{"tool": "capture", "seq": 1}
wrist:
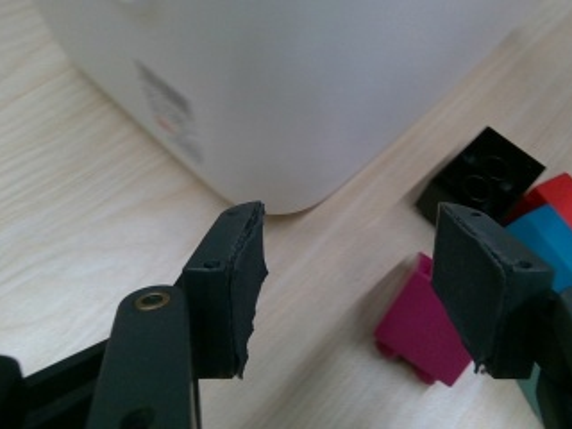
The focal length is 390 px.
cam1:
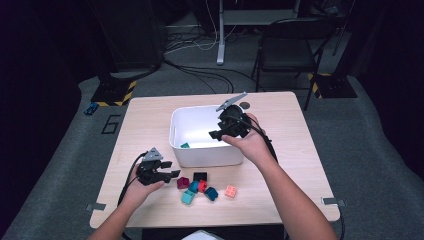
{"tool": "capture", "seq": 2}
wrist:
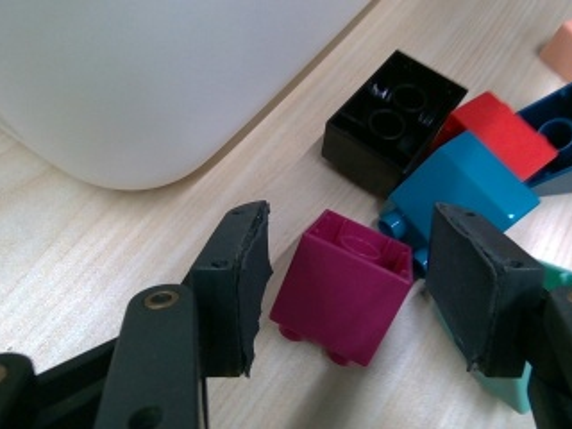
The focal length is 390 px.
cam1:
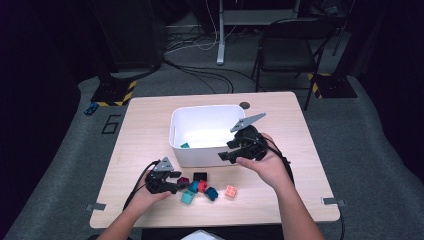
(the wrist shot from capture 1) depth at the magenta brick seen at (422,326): 5.1 in.
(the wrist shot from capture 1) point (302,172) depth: 5.2 in.
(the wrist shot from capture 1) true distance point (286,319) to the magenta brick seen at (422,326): 2.0 in.
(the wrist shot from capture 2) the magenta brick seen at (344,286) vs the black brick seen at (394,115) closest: The magenta brick.
